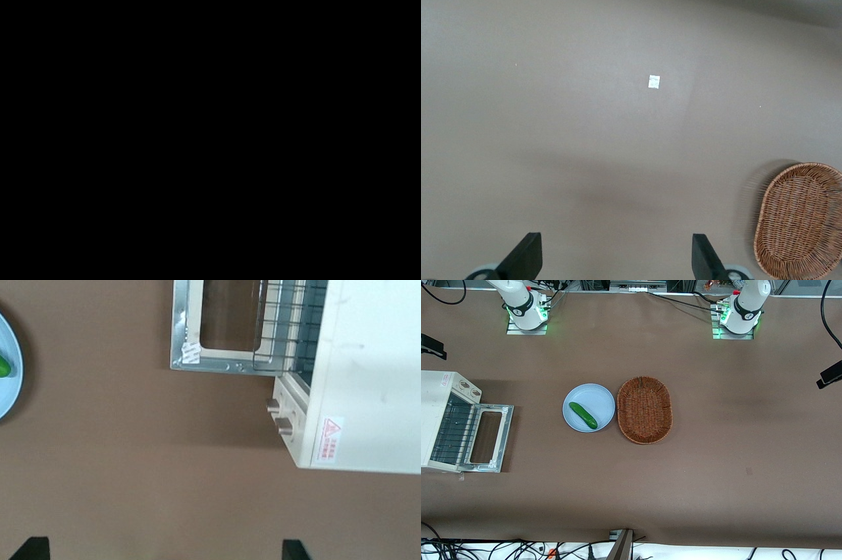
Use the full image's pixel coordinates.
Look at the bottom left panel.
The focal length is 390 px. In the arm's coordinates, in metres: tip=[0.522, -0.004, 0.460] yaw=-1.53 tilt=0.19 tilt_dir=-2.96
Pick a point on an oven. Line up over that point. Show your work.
Oven: pixel (418, 313)
Going straight down, the gripper lands at: (183, 347)
Error right in the image ≈ 0.232 m
Error up in the image ≈ 0.061 m
Image right, in the arm's axes = (cos(yaw), sin(yaw)) = (cos(-1.53), sin(-1.53)) = (0.041, -0.999)
Image up, in the arm's axes = (-sin(yaw), cos(yaw)) = (0.999, 0.041)
Move = error right * image right + error up * image up = 0.232 * (0.041, -0.999) + 0.061 * (0.999, 0.041) = (0.070, -0.229) m
Goal = tip + move = (0.522, -0.004) + (0.070, -0.229) = (0.592, -0.233) m
Distance to move = sqrt(0.070^2 + (-0.229)^2) = 0.239 m
Lined up before the move (within 0.02 m)? 0.239 >= 0.02, so no
